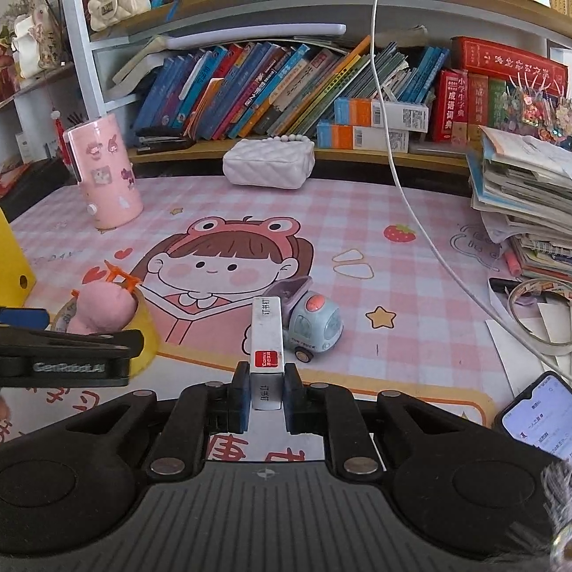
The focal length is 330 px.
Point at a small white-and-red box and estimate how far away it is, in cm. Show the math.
Pixel: (266, 322)
Opposite edges: (251, 353), (283, 353)
Apparent size = 283 − 251 = 32 px
Actual size ≈ 1.3 cm
Depth = focal length × actual size / apparent size = 330 × 1.3 / 32 = 13.4 cm
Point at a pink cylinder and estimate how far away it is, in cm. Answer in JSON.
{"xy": [100, 157], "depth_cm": 37.0}
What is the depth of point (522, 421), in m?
0.15
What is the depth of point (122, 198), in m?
0.42
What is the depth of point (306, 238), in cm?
35.2
